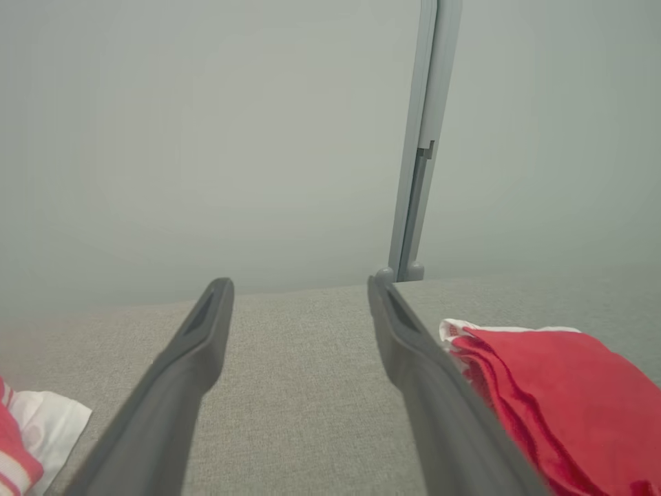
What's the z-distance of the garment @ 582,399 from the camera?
0.202 m
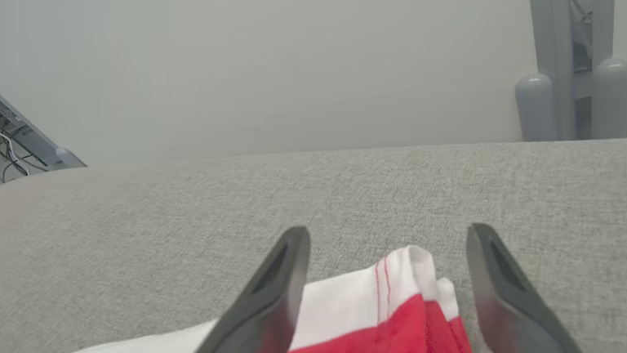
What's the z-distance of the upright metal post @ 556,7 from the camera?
0.340 m
